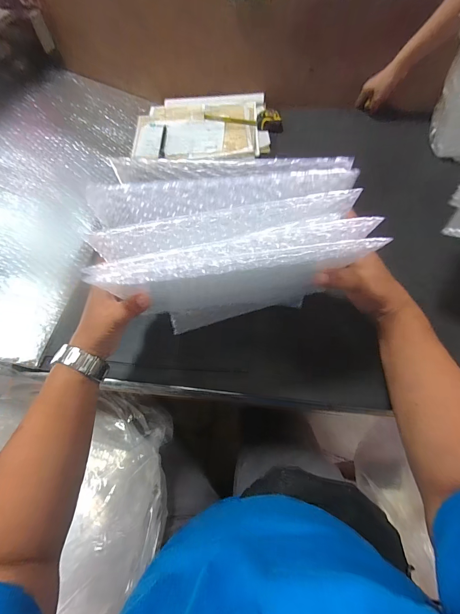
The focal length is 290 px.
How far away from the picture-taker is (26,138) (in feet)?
2.119

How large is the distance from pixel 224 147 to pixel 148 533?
772 mm

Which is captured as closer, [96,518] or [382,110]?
[96,518]

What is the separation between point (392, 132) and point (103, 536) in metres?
1.051

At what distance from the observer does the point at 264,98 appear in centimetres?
79.4

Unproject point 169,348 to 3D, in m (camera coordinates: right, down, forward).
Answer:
(-0.093, 0.063, 0.445)

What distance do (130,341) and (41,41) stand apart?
867mm

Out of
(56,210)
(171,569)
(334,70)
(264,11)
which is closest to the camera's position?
(171,569)

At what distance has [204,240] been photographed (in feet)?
0.919

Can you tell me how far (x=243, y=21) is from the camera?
697mm

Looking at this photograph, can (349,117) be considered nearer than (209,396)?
No

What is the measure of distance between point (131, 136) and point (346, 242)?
2.378 feet

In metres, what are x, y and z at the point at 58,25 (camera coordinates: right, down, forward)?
(-0.438, -0.717, 0.736)

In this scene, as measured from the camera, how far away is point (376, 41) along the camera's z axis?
2.272 ft

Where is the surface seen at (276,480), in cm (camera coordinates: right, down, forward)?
(6.6, 24.8, 41.3)

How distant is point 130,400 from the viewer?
55.5 cm

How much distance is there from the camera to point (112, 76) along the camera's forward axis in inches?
31.50

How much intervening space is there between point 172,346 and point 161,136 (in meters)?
0.585

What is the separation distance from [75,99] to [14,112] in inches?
6.36

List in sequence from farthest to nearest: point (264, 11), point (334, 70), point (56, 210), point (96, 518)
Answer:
1. point (334, 70)
2. point (264, 11)
3. point (56, 210)
4. point (96, 518)

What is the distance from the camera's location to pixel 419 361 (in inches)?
11.92

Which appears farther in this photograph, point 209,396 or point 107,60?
point 107,60

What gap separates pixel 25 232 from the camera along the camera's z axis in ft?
1.770
